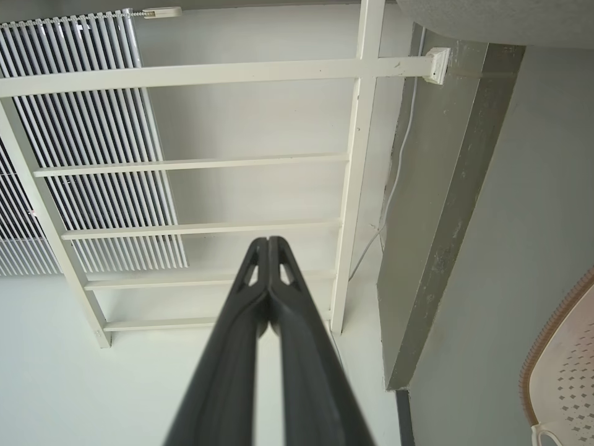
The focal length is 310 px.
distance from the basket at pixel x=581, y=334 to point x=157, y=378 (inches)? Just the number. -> 43.4
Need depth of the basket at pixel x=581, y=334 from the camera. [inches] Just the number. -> 15.2
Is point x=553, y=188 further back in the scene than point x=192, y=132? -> Nope
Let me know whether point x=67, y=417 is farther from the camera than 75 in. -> Nope
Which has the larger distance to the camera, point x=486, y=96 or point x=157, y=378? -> point x=157, y=378
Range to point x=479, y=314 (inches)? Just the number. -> 28.2
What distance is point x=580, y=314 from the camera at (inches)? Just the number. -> 14.7
